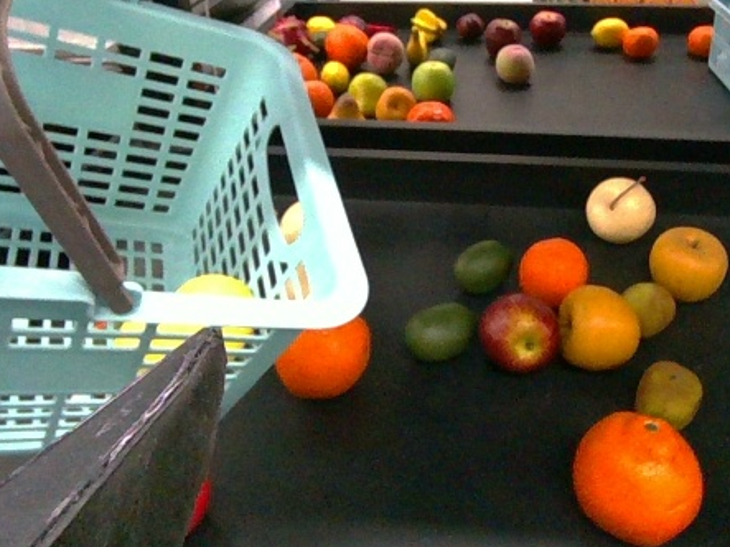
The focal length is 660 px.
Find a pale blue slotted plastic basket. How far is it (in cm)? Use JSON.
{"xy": [163, 106], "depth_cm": 49.4}
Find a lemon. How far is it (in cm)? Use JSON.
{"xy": [610, 28], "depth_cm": 150.8}
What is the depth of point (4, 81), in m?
0.209
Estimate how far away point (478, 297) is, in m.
0.757
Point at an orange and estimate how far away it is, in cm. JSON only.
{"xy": [636, 468], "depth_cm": 47.2}
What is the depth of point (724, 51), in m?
1.310
